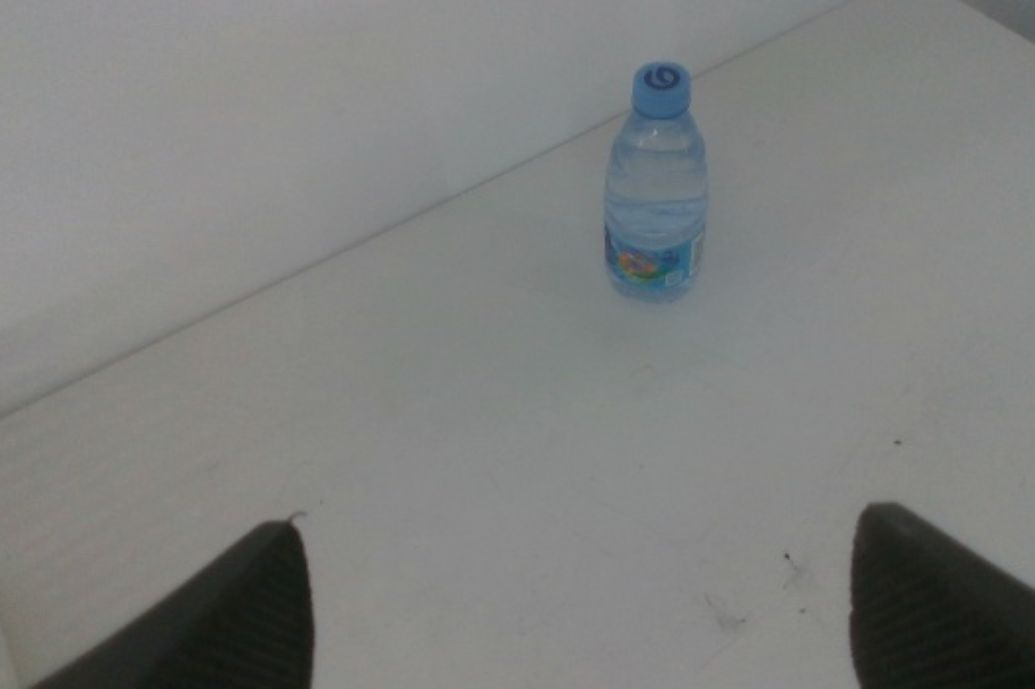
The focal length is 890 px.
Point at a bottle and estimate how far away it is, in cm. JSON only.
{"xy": [654, 185], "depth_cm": 50.8}
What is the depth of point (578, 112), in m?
0.702
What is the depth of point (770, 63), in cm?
73.9
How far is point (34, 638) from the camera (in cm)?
49.6
